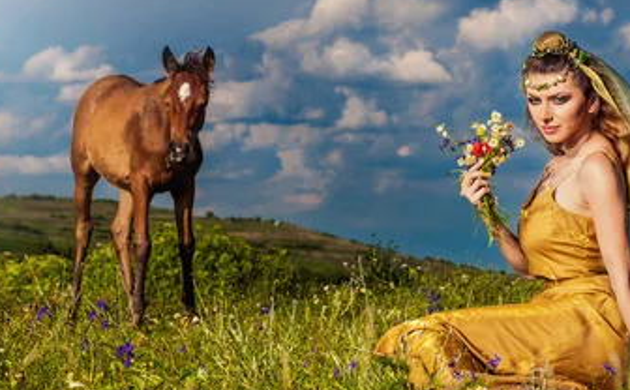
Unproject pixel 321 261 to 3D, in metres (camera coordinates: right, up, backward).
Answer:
(0.09, -0.94, -14.17)

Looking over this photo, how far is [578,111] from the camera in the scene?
549cm

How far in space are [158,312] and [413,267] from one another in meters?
3.17

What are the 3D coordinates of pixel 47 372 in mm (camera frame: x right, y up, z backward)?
(-1711, -1134, -6446)

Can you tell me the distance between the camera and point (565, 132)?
18.1 ft

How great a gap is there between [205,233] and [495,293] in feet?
11.9

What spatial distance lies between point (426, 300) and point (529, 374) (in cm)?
383

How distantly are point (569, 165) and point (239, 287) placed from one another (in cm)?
694

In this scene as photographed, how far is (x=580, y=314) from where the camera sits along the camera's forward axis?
5431mm

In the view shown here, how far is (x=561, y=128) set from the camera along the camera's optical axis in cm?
551

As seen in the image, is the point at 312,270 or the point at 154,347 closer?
the point at 154,347

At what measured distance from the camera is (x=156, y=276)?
1180cm

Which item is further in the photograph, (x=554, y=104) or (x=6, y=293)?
(x=6, y=293)

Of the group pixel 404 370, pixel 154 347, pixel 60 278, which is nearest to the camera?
pixel 404 370

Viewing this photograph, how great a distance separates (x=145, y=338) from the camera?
26.3 ft

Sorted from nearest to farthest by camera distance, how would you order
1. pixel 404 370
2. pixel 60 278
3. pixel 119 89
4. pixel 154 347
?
pixel 404 370
pixel 154 347
pixel 119 89
pixel 60 278

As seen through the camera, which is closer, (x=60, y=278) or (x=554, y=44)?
(x=554, y=44)

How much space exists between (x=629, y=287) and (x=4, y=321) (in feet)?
20.6

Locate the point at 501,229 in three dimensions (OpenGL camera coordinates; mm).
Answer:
(1108, -206, -5931)

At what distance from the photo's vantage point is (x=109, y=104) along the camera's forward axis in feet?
34.8

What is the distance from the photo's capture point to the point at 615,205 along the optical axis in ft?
17.0

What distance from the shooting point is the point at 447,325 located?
544 centimetres

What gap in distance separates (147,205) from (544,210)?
4917 mm
